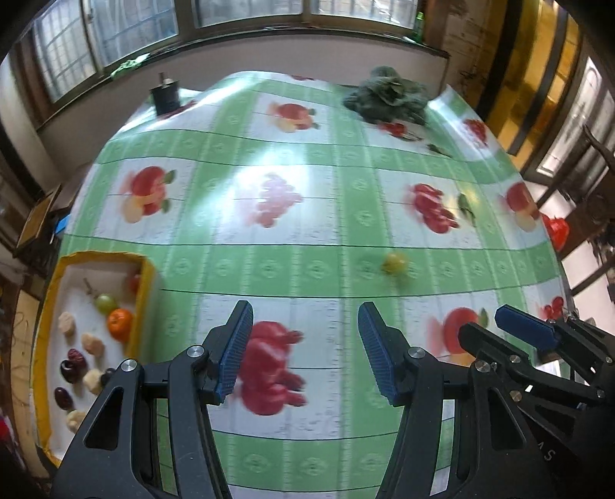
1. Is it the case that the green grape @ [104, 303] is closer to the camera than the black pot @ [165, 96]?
Yes.
